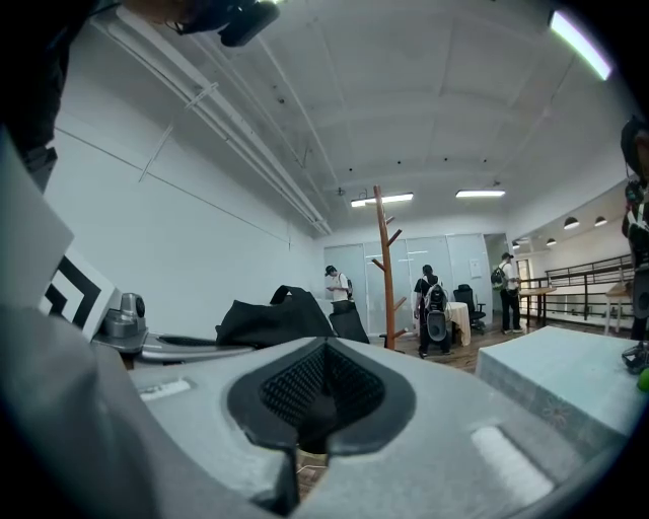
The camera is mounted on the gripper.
Check whether the spot at (340, 250) lies at a greater depth than the spot at (355, 316). (Y/N)

Y

Of the spot at (411, 313) and the spot at (290, 274), which is a longer way from the camera? Reply in plain English.

Seen from the camera, of the spot at (411, 313) and the spot at (290, 274) the further one is the spot at (411, 313).

Judging from the image, how far is the spot at (390, 310) from the spot at (411, 313)? Reply in plain English.

distance from the spot at (390, 310) to the spot at (411, 313) is roughly 3.34 metres

Give an estimate of the distance between the spot at (340, 250) and the spot at (450, 302). Reply in plain English.

Straight-line distance, the spot at (340, 250) to the spot at (450, 302): 2.93 metres.

Tell me the distance from the viewpoint to the spot at (214, 187). Reply in plain English.

From the viewpoint of this photo, the spot at (214, 187) is 1.44 metres away.

